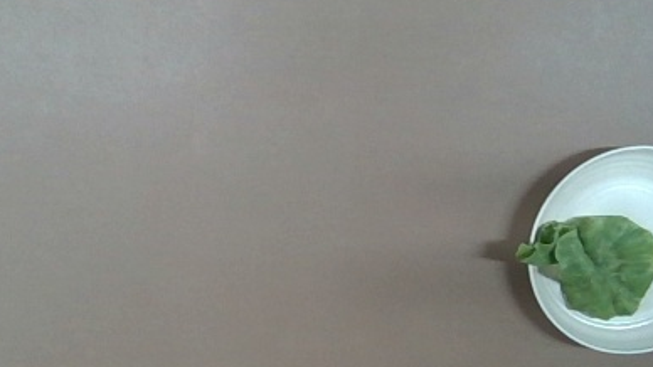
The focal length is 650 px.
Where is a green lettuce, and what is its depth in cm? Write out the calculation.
Position in the image: (599, 256)
Edges: (564, 293), (632, 220)
Apparent size = √((632 - 564)² + (293 - 220)²) = 100 px
Real size ≈ 9.2 cm
Depth = focal length × real size / apparent size = 650 × 9.2 / 100 = 59.8 cm
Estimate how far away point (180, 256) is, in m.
0.634
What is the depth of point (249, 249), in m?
0.632
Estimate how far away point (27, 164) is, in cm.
62.2
